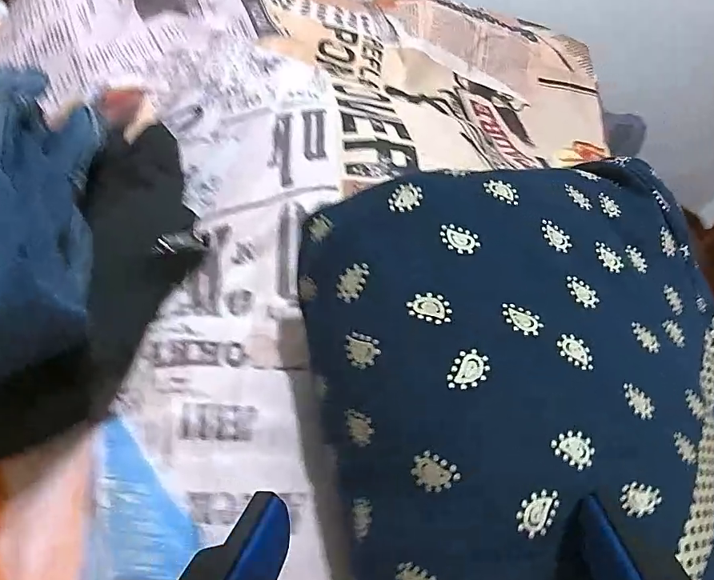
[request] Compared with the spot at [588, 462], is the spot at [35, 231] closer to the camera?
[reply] no
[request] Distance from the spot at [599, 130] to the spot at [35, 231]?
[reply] Approximately 68.4 cm.
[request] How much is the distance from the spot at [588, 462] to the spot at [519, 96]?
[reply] I get 55.9 cm.
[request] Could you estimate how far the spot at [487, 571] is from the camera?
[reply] The spot at [487, 571] sits about 9.6 cm away.
